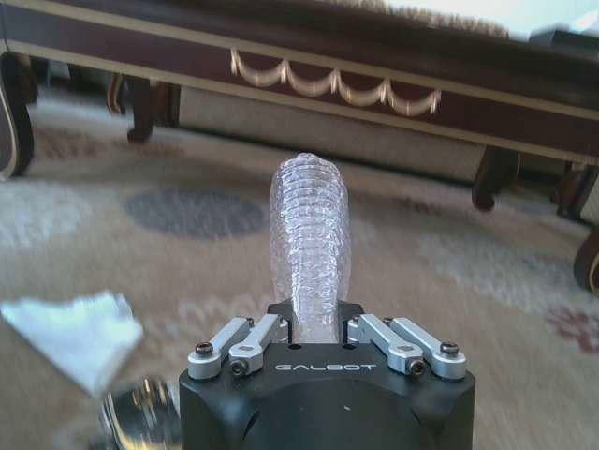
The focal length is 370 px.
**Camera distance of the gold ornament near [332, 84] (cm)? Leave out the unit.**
78.2

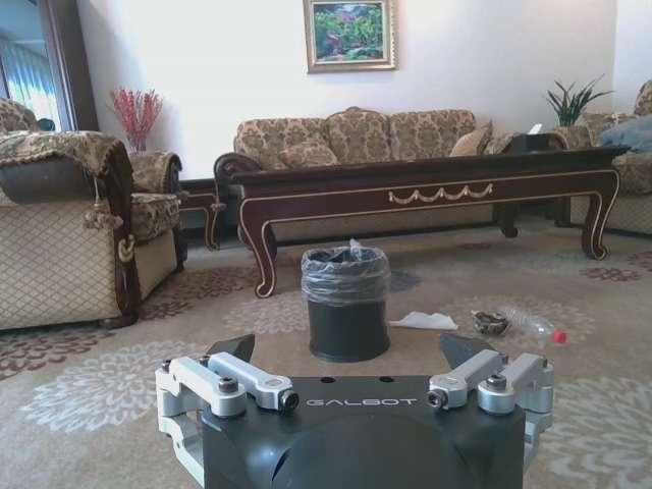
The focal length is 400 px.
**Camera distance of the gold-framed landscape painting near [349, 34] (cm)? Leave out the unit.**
345.9

